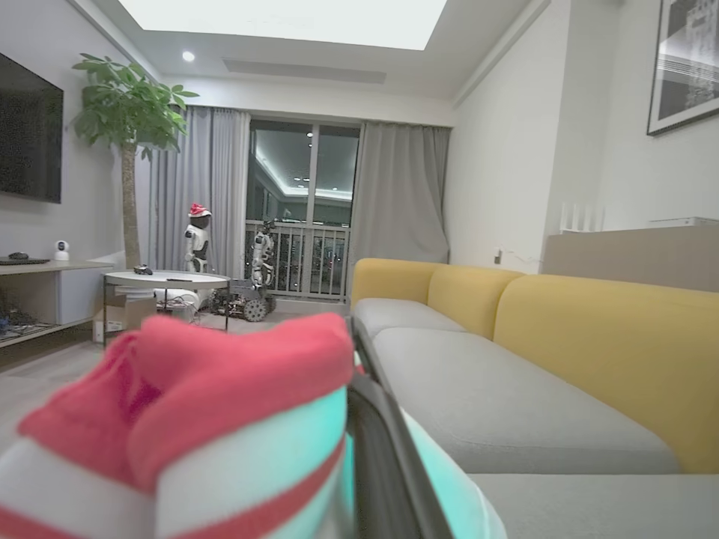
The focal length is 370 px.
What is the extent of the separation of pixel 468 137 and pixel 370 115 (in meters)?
1.095

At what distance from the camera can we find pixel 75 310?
210.2 cm

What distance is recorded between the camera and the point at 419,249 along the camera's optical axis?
3.942 m

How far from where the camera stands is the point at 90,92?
2505 millimetres

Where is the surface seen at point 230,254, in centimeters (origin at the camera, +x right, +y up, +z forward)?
(-139.2, 15.4, 396.1)

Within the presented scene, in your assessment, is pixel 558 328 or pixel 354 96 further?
pixel 354 96

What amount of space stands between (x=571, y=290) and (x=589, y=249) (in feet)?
1.647

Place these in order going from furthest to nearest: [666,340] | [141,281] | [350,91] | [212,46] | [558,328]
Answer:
[350,91] → [212,46] → [141,281] → [558,328] → [666,340]

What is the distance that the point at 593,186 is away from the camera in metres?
2.170

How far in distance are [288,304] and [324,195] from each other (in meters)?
1.340

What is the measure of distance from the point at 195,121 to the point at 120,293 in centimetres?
230.2

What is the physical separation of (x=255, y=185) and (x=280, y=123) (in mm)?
802

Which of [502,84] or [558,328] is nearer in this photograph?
[558,328]

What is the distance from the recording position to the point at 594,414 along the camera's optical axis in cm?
96.4

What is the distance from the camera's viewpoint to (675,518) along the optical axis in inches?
22.01

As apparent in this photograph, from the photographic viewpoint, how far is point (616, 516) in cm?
55.4

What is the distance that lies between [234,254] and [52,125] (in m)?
2.042

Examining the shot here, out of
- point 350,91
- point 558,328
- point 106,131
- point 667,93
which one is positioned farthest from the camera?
point 350,91

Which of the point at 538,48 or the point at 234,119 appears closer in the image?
the point at 538,48

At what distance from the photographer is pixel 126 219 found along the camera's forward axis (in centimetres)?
283.4

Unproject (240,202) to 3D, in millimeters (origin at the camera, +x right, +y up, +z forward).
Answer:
(-1289, 726, 4000)

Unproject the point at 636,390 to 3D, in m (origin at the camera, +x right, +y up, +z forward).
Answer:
(0.745, -0.326, 1.050)

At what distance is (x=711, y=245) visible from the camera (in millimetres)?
1212
